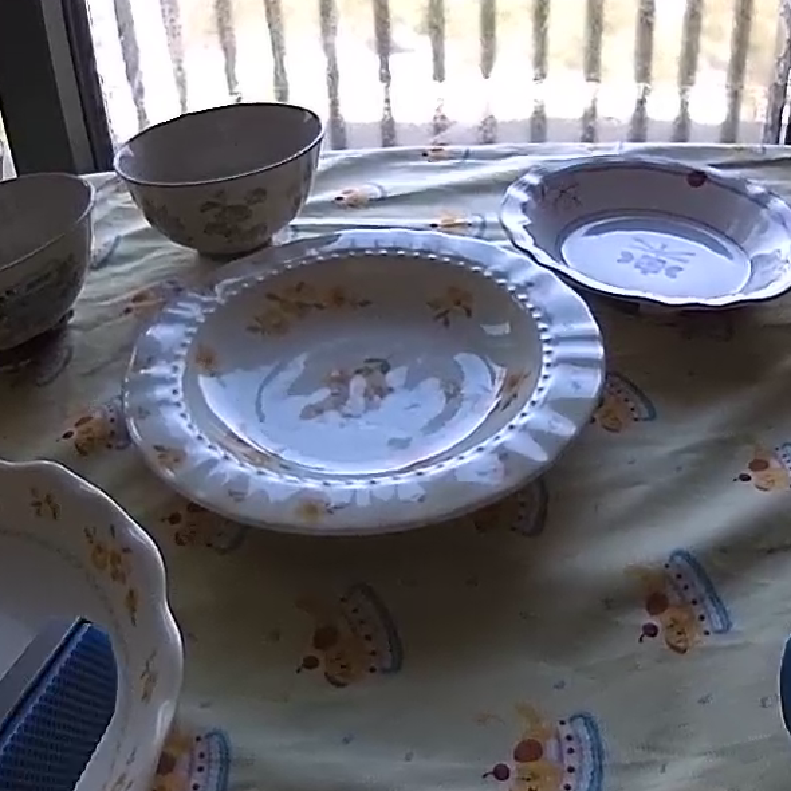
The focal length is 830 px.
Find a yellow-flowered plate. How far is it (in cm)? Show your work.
Location: (359, 377)
Edge pixels: (128, 380), (601, 380)
Apparent size = 601 − 128 = 473 px
True size ≈ 19.7 cm
Distance = focal length × true size / apparent size = 830 × 19.7 / 473 = 34.6 cm
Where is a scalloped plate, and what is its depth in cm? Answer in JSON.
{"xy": [665, 232], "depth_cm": 47.3}
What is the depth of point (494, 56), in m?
0.746
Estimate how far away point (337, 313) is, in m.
0.406
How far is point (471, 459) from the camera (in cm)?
29.4
